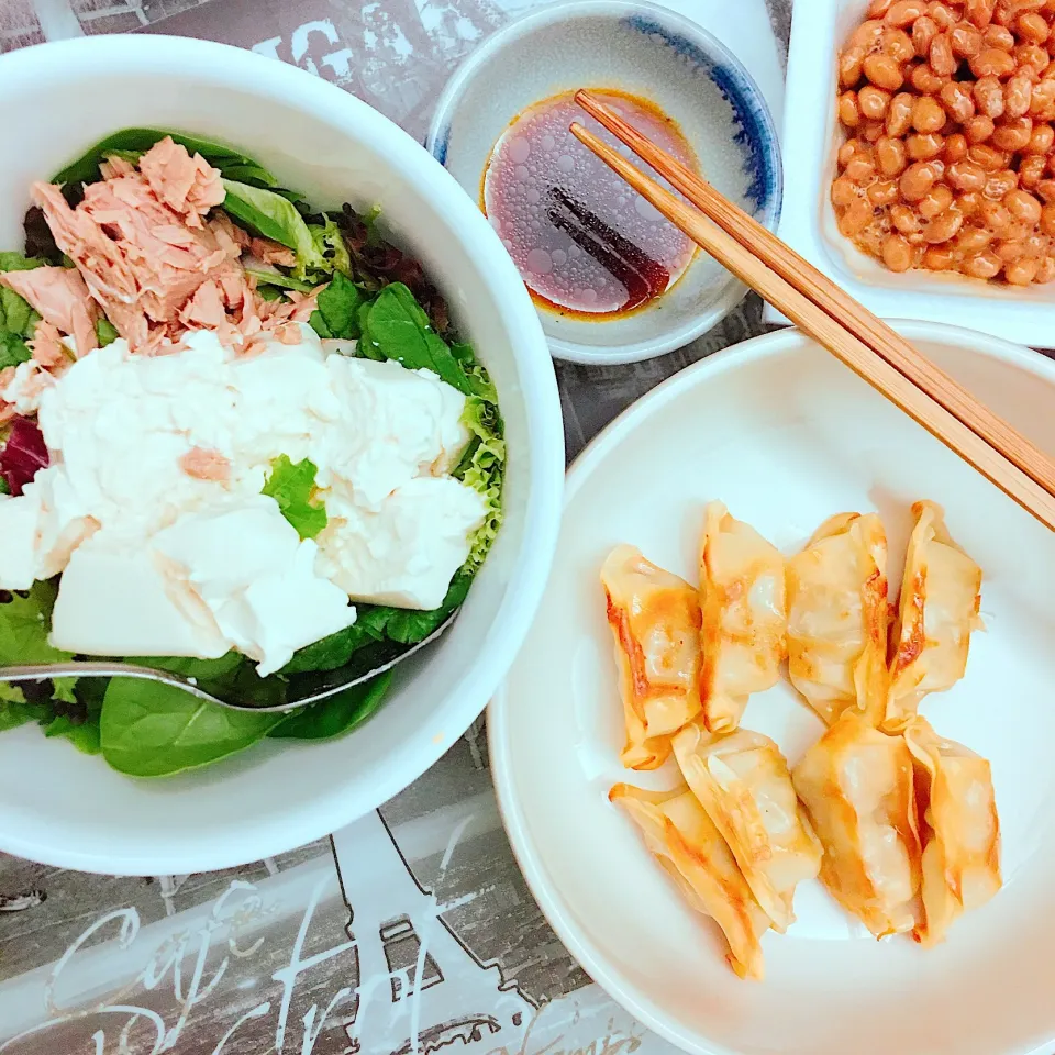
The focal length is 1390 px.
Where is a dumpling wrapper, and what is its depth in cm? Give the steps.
Position in the image: (953, 830)
Endpoints: (924, 720), (944, 937)
Span in the image = sqrt((944 - 924)^2 + (937 - 720)^2) = 218 px
Real span ≈ 6.9 cm
Distance from the camera = focal length * real span / span in the image = 1390 * 6.9 / 218 = 44.0 cm
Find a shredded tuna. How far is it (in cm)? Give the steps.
Position in the image: (167, 255)
Endpoints: (35, 185), (297, 339)
Span in the image = sqrt((297 - 35)^2 + (339 - 185)^2) = 304 px
Real span ≈ 7.6 cm
Distance from the camera = focal length * real span / span in the image = 1390 * 7.6 / 304 = 34.8 cm
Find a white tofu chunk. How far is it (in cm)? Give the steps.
Position in the image: (130, 607)
Endpoints: (59, 582), (229, 642)
Span in the image = sqrt((229 - 59)^2 + (642 - 582)^2) = 180 px
Real span ≈ 4.3 cm
Distance from the camera = focal length * real span / span in the image = 1390 * 4.3 / 180 = 33.2 cm
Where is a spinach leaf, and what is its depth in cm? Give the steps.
Position in the image: (154, 135)
Endpoints: (57, 173), (277, 181)
Span in the image = sqrt((277 - 57)^2 + (181 - 173)^2) = 220 px
Real span ≈ 5.5 cm
Distance from the camera = focal length * real span / span in the image = 1390 * 5.5 / 220 = 34.8 cm
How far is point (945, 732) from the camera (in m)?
0.461
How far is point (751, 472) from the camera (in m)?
0.458
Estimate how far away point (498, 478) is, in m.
0.361
